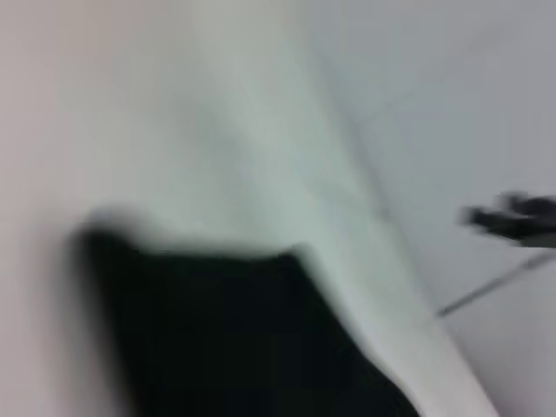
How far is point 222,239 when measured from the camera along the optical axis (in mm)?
398

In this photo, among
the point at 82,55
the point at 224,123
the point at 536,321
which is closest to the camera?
the point at 82,55

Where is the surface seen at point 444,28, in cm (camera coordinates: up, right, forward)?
(32.3, 30.3, 94.0)

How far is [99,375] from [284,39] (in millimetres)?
663

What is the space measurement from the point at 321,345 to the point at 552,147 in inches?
23.33

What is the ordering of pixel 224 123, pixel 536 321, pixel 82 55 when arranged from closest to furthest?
pixel 82 55
pixel 224 123
pixel 536 321

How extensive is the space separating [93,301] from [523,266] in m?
0.741

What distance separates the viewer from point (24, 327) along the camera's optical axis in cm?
22.8

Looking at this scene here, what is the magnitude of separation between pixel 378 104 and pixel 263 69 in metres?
0.393

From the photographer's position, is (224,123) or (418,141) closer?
(224,123)

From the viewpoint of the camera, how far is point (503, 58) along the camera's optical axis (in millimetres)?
880

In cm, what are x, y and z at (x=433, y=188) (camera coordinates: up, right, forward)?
(3.9, 27.8, 91.8)

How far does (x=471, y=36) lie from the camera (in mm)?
913

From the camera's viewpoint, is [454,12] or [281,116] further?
[454,12]

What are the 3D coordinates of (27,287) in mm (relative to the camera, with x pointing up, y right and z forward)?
(-34, -110, 240)

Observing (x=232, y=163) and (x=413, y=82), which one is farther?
(x=413, y=82)

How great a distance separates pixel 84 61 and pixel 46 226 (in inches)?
5.75

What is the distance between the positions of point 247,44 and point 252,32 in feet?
0.150

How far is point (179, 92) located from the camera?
17.77 inches

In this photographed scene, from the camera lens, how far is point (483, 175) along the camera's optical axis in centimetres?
87.6

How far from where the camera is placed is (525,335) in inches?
32.14

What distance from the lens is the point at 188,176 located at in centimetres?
40.3

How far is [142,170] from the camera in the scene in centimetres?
36.0
